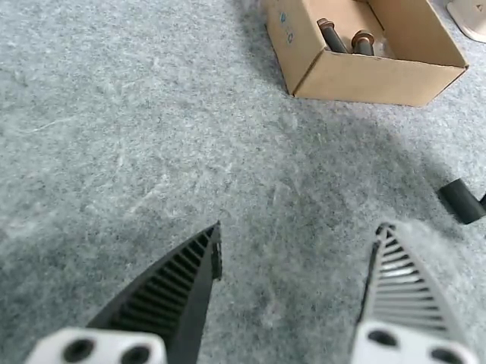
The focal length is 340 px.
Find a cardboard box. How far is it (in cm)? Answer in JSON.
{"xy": [364, 76], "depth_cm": 26.7}
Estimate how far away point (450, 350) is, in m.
0.070
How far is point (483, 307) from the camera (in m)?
0.237
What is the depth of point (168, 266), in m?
0.104
